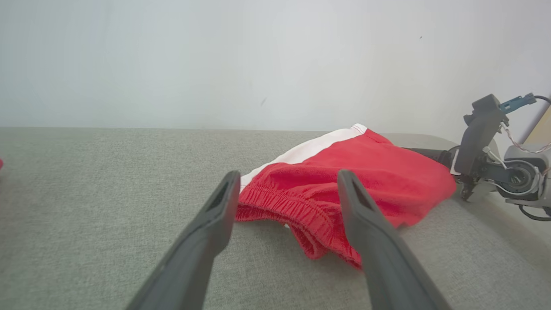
(1) What's the camera's distance to the spot at column 424, row 72 (m)? Round it.
Solution: 0.67 m.
(2) What's the camera's distance to the spot at column 210, row 239 (m)? Round it.
Solution: 0.08 m.
(3) What's the camera's distance to the spot at column 391, row 1 (m)? Round it.
Solution: 0.55 m.
(4) What's the camera's distance to the spot at column 423, row 139 (m)? Round it.
Solution: 0.57 m.
